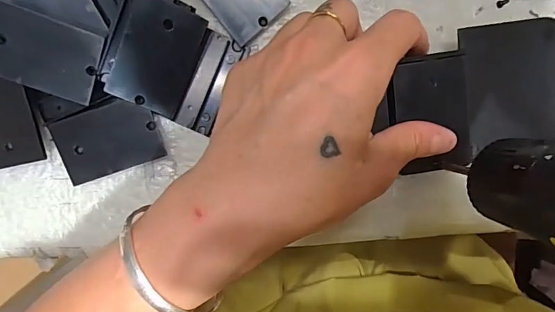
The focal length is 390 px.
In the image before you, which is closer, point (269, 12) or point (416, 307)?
point (269, 12)

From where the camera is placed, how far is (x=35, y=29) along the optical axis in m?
0.199

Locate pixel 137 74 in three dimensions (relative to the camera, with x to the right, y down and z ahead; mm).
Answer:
(-74, -42, 212)

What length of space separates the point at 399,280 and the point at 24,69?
10.14 inches

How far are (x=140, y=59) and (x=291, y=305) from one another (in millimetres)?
189

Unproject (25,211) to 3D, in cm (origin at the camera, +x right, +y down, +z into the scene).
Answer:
(-14.4, 3.3, 22.6)

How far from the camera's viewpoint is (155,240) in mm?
148

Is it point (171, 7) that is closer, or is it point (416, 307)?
point (171, 7)

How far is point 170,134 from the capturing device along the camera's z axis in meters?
0.224

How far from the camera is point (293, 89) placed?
153 millimetres

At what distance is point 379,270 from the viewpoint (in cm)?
30.4

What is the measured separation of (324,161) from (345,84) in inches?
1.21

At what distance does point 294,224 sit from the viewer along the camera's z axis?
0.145 meters

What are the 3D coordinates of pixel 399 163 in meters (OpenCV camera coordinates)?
(0.056, 0.004, 0.177)

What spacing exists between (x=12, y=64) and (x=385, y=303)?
0.865 ft

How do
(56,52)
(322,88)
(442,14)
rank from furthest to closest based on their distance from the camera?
(442,14)
(56,52)
(322,88)

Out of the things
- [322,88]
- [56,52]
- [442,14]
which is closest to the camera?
[322,88]

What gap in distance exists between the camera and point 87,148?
22.2 centimetres

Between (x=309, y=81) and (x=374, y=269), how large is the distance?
8.10 inches

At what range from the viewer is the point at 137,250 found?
0.151m

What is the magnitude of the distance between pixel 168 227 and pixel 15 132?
5.06 inches

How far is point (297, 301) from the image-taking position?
27.8cm
